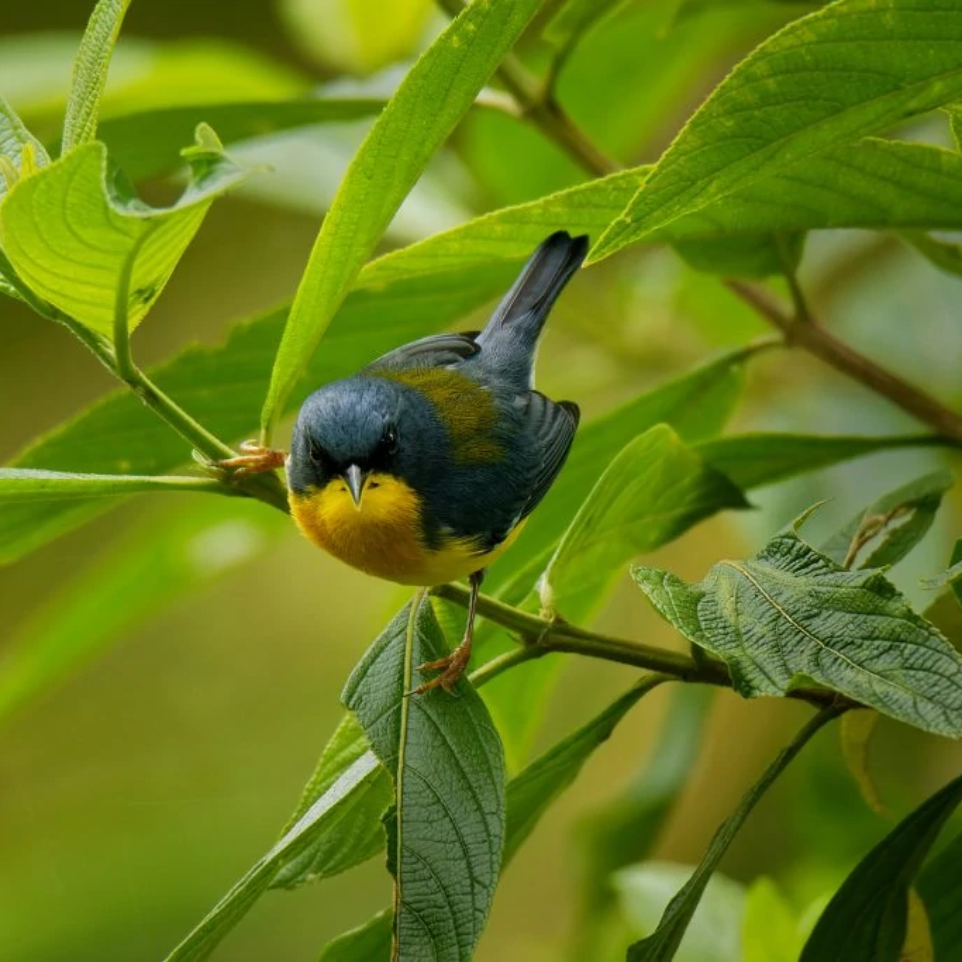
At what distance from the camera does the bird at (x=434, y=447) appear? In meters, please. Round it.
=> 0.42 meters
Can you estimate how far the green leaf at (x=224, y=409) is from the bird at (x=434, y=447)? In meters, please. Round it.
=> 0.05 meters
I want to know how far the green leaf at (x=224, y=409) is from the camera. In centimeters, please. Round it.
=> 40 centimeters
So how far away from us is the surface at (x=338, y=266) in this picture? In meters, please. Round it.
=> 0.31 meters
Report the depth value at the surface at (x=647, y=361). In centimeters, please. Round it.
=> 59 centimeters
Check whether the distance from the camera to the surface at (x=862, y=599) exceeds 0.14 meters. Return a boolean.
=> True
